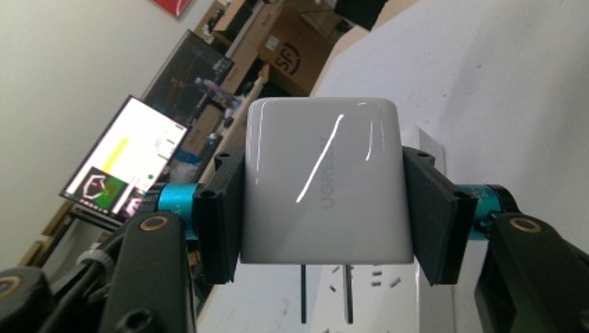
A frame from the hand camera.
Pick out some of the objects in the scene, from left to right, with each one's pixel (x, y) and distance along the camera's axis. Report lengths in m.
- computer monitor: [132, 153]; 1.623 m
- black monitor: [174, 92]; 1.782 m
- cardboard box: [297, 53]; 2.589 m

